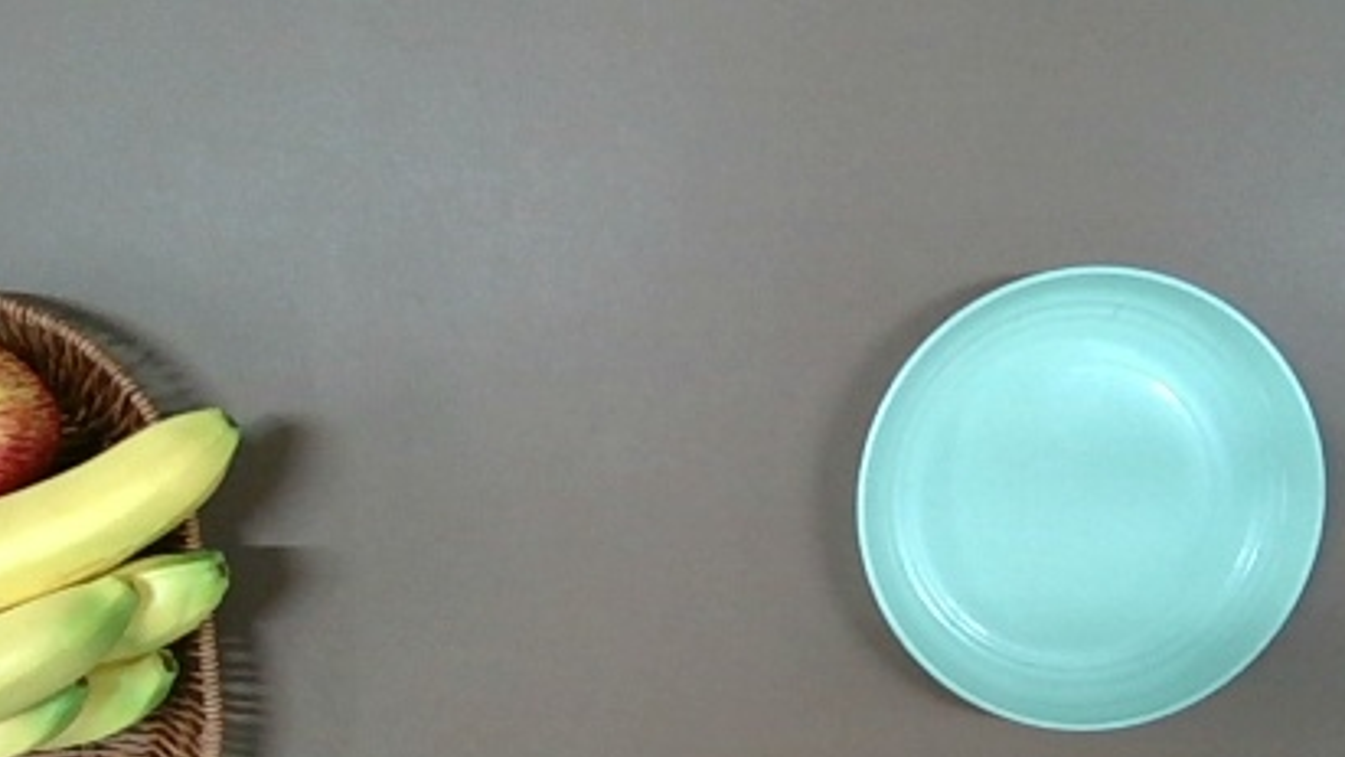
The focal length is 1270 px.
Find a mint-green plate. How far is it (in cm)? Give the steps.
Pixel: (1095, 455)
Edge pixels: (860, 499), (1323, 499)
Span in pixels = 1323 - 860 = 463 px
True span ≈ 19.7 cm
Depth = focal length · true span / span in pixels = 1270 · 19.7 / 463 = 54.0 cm
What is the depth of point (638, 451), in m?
0.555
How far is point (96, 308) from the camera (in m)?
0.542
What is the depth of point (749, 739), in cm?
57.8
